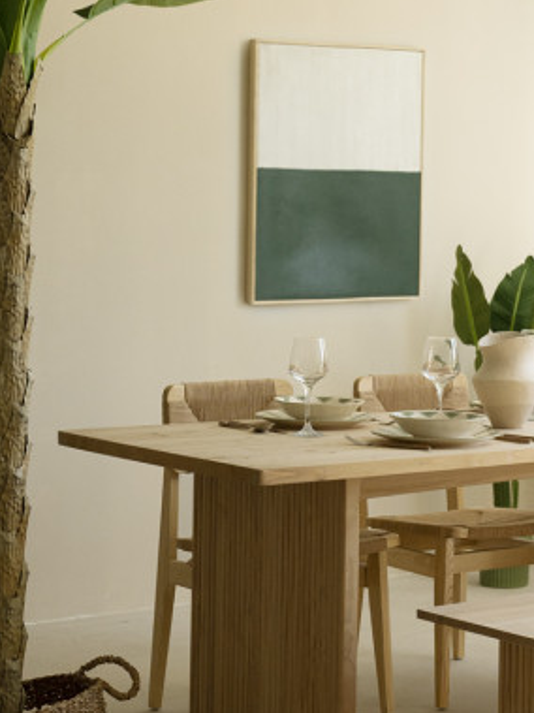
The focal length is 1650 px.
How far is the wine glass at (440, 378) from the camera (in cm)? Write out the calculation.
Endpoints: (444, 337), (438, 410)
Physical size ~ 16.2 cm
Size in pixels = sqrt((444 - 438)**2 + (410 - 337)**2) = 73 px
Depth = focal length * physical size / size in pixels = 1650 * 16.2 / 73 = 366.2 cm
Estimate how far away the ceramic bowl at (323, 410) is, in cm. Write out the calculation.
Endpoints: (271, 407), (362, 408)
Physical size ~ 20.2 cm
Size in pixels = sqrt((362 - 271)**2 + (408 - 407)**2) = 91 px
Depth = focal length * physical size / size in pixels = 1650 * 20.2 / 91 = 366.3 cm
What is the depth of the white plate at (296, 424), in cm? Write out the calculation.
Endpoints: (257, 417), (365, 421)
Physical size ~ 24.2 cm
Size in pixels = sqrt((365 - 257)**2 + (421 - 417)**2) = 108 px
Depth = focal length * physical size / size in pixels = 1650 * 24.2 / 108 = 369.7 cm
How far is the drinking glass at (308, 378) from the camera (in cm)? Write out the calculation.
Endpoints: (307, 337), (307, 436)
Physical size ~ 21.3 cm
Size in pixels = 436 - 337 = 99 px
Depth = focal length * physical size / size in pixels = 1650 * 21.3 / 99 = 355.0 cm
